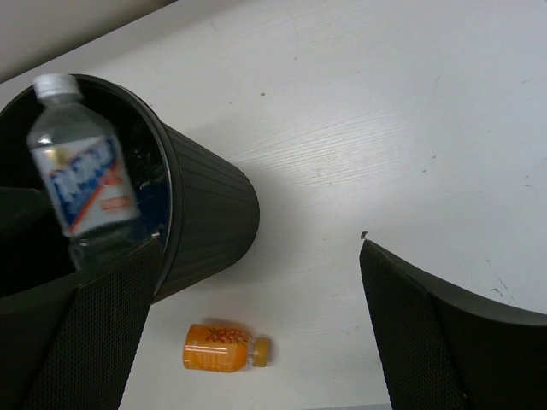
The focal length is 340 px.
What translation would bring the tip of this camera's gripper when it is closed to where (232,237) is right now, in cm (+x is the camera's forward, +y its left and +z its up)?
(25.7, 4.4, -1.6)

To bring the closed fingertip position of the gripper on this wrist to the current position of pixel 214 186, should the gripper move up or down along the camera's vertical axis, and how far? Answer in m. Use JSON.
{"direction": "up", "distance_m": 0.042}

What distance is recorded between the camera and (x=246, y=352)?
1.544 ft

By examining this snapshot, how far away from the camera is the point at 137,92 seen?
1.965 ft

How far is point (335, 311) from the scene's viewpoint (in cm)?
48.0

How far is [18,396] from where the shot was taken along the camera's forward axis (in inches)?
2.82

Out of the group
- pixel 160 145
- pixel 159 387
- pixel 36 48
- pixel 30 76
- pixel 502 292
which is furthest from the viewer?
pixel 30 76

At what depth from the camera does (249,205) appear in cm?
47.1

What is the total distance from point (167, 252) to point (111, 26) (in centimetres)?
56.9

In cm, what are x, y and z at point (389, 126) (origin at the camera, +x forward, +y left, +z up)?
(46.9, -16.2, 11.7)

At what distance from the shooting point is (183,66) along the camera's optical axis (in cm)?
57.3

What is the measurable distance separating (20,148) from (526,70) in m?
0.600

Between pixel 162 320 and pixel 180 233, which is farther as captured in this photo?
pixel 162 320

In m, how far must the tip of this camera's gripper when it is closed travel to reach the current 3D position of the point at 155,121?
0.174

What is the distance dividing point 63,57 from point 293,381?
729mm

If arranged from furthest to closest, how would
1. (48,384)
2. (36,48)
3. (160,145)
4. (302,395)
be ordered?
(36,48) → (302,395) → (160,145) → (48,384)

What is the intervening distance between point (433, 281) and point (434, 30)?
0.481 metres

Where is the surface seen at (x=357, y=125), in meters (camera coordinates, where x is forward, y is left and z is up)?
(0.482, -0.121, 0.121)

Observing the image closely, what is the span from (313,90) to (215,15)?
0.726 ft

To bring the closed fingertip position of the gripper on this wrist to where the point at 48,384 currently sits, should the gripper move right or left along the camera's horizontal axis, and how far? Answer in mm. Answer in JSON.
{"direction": "left", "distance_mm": 47}

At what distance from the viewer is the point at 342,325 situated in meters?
0.476

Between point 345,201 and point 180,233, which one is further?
point 345,201

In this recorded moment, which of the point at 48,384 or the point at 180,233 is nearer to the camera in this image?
the point at 48,384

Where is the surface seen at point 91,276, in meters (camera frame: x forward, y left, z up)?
(0.100, 0.055, -0.020)

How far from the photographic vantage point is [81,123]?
268 mm

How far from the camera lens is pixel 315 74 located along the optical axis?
504 mm

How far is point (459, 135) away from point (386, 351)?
1.359ft
